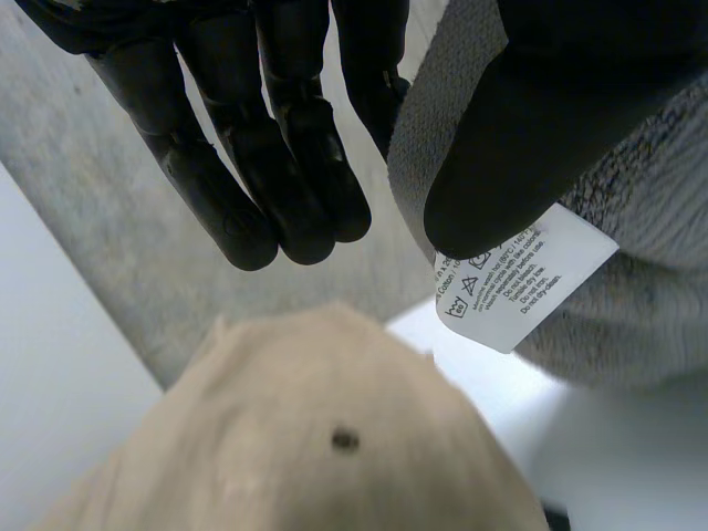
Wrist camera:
what depth is the beige cloth at column 299, row 441 at
Give it in cm. Number only. 23.7
Relative to pixel column 277, row 193, how far back does pixel column 624, row 496 sit? Give it in cm. Number only. 12.7
the depth at pixel column 370, row 194? Give it in cm. Number only. 61.9
Pixel column 516, row 510 — depth? Give it in cm. Number only. 20.5
the camera and pixel column 257, row 326 more than 18 cm apart? Yes
Tell me how far into the scene pixel column 21, row 229 sits, measured from the camera. Give it in cm. Number only. 52.2
What distance is pixel column 143, row 485 from the camera at? Give it in cm. Number only. 19.0
